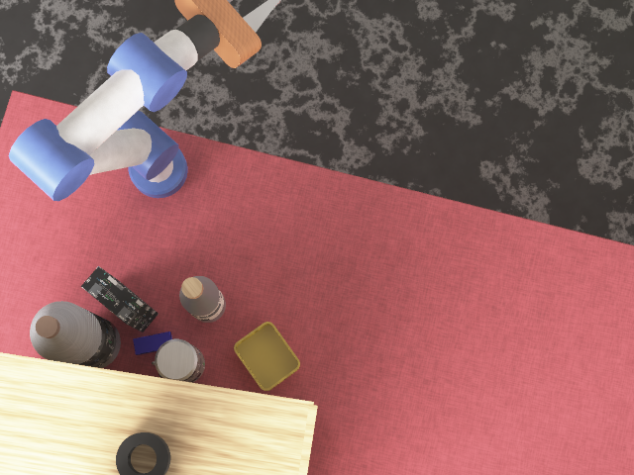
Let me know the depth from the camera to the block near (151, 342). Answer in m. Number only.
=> 1.69
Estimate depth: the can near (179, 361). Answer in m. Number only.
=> 1.58
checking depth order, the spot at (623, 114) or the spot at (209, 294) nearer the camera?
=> spot at (209, 294)
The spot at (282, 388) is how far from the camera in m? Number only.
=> 1.70
